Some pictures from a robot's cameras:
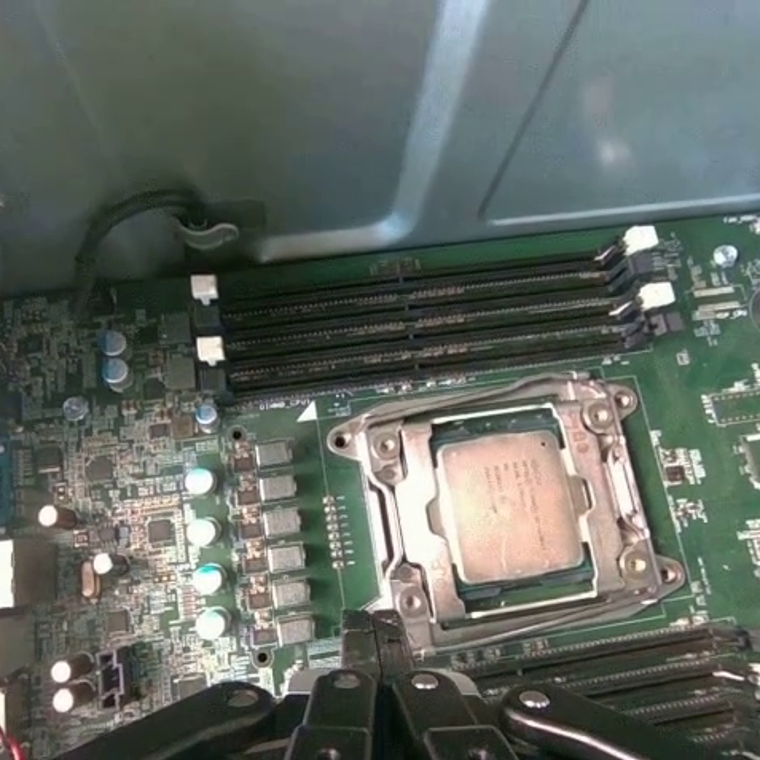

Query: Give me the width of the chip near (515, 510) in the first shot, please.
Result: roughly 4.1 cm
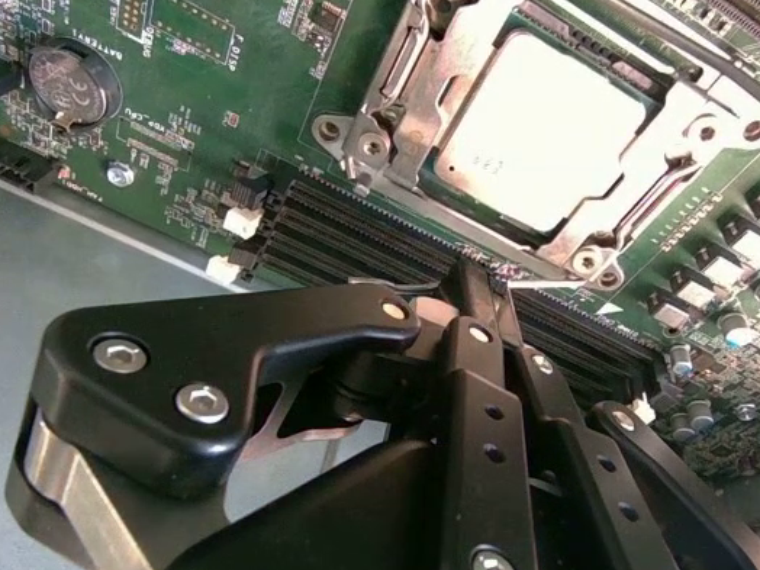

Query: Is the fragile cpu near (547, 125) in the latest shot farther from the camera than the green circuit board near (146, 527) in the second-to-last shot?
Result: no
